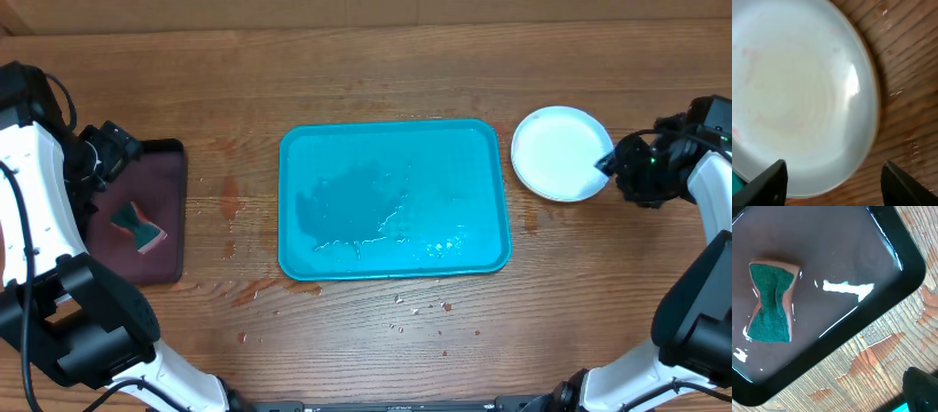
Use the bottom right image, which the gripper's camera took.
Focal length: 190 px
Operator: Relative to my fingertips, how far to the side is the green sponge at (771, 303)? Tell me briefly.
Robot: About 4.6 cm left, I think.
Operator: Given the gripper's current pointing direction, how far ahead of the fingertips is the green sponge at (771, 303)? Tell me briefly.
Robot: Close to 12.0 cm.
